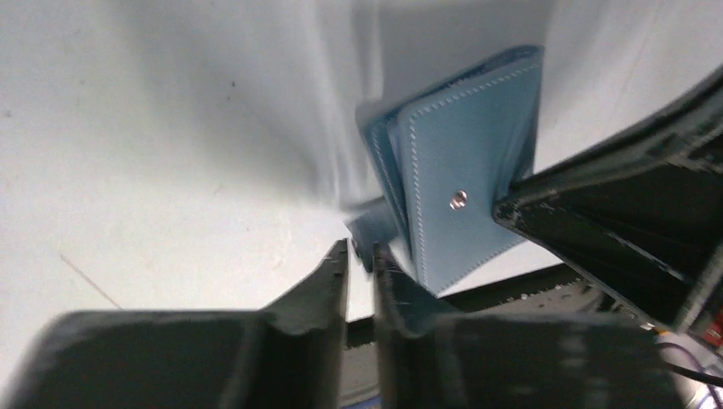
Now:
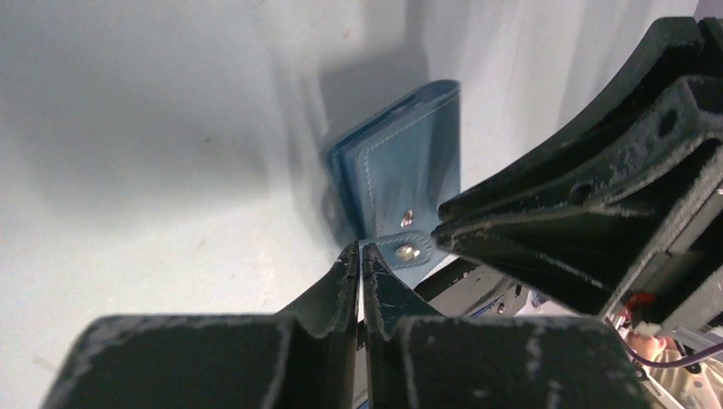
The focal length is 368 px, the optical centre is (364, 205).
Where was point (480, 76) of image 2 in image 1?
[583, 67]
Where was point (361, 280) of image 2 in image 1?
on the gripper
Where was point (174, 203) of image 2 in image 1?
[196, 145]
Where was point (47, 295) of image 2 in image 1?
[75, 205]
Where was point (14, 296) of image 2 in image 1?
[48, 199]
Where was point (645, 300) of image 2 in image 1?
moved
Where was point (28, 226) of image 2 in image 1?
[62, 139]
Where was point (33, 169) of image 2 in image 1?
[69, 88]
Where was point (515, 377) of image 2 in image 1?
on the gripper
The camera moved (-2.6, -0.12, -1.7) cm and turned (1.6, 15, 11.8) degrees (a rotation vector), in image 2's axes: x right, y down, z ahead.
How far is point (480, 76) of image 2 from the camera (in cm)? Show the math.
In image 1: (583, 67)
Lens distortion: small
With the camera's turn undone = (583, 67) rotated by (-1.6, -15, -11.8) degrees = (440, 63)
Parallax in x = 440 − 480 = -40 px
Pixels from centre = 440 − 364 = 76 px
Depth = (focal length × move right − pixels from centre × move ahead) / parallax = (368 × (-2.6) − 76 × (-1.7)) / (-40) = (-956.8 − (-129.2)) / (-40) = -827.6 / (-40) = 20.7 cm
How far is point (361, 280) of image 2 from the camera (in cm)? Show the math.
In image 1: it moves with the camera, so can't triangulate
Estimated depth ≈ 10.5 cm
